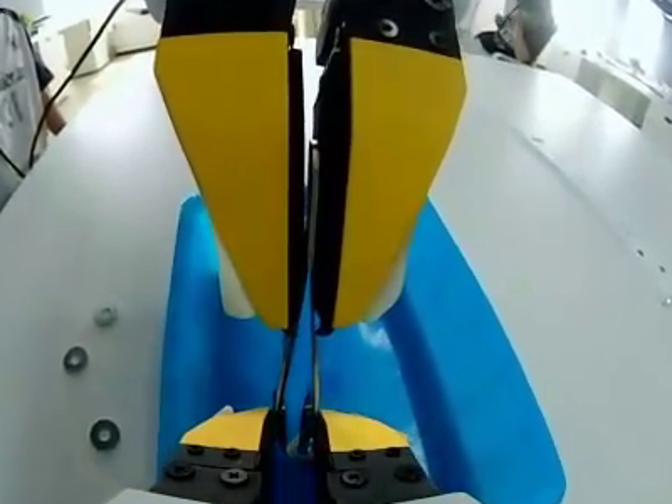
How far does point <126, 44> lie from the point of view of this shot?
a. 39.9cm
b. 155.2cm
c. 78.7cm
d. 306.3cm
d.
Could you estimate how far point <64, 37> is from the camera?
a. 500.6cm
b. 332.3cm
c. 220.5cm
c.
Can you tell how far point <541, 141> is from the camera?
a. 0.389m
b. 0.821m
a.
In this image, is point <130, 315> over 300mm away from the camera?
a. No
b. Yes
a.
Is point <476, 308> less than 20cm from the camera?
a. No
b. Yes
b.
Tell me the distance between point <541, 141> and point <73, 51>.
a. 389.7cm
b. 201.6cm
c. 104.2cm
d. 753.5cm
a.
